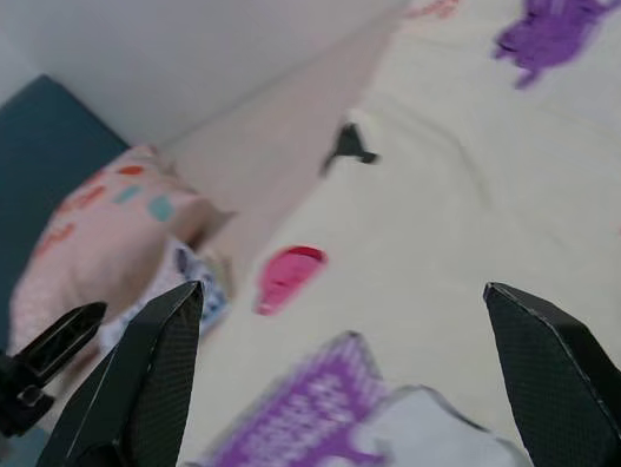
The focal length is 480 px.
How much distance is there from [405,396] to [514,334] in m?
0.15

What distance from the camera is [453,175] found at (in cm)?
35.3

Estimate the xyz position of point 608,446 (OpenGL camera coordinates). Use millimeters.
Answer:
(42, -30, -68)

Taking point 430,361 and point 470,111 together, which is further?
point 470,111

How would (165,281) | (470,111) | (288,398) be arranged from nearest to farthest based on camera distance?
(288,398)
(470,111)
(165,281)

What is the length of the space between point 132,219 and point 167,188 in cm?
8.2

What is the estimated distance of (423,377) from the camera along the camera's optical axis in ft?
0.77

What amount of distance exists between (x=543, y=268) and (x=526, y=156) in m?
0.10

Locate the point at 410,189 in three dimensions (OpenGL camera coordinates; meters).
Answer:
(0.078, 0.034, -0.375)

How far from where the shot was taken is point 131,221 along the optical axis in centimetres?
80.2

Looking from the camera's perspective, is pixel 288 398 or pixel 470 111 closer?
pixel 288 398

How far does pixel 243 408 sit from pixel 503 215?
0.20 metres

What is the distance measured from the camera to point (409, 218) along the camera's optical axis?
347 millimetres

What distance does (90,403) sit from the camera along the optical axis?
0.07m

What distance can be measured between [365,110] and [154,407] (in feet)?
1.69

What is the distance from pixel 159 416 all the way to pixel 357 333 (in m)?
0.22

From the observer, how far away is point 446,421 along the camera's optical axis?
0.690ft

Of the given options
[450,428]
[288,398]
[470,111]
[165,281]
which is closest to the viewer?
[450,428]

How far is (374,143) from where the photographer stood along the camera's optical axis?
476 millimetres

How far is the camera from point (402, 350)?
258 mm

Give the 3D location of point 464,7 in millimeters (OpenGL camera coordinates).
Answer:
(178, 261, -554)

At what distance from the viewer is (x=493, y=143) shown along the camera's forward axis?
1.146 feet

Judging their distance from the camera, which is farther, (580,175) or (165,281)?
(165,281)
